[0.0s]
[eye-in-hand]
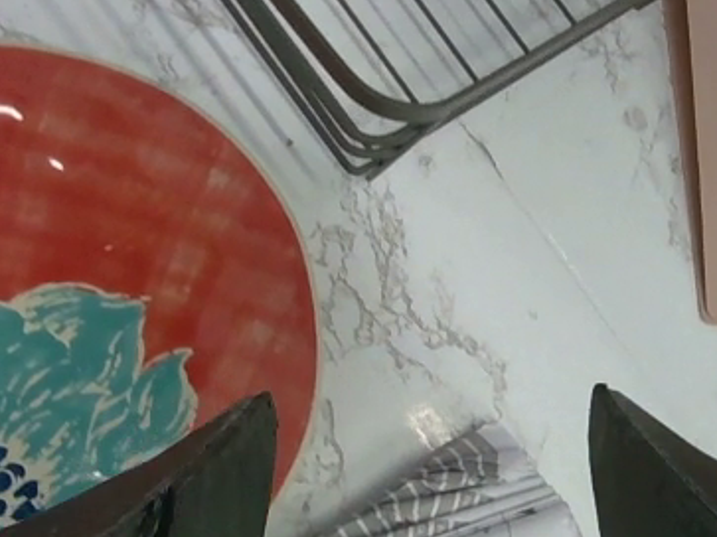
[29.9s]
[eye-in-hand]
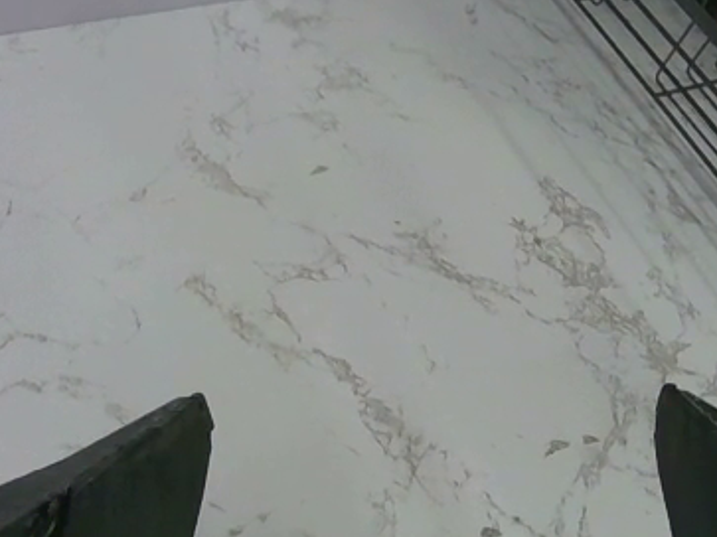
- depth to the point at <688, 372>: 17.4 inches.
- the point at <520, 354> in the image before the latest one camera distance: 13.1 inches.
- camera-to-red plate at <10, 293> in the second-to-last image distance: 11.4 inches.
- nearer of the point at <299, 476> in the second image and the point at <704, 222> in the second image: The point at <299, 476> in the second image.
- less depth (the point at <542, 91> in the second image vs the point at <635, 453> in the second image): The point at <635, 453> in the second image.
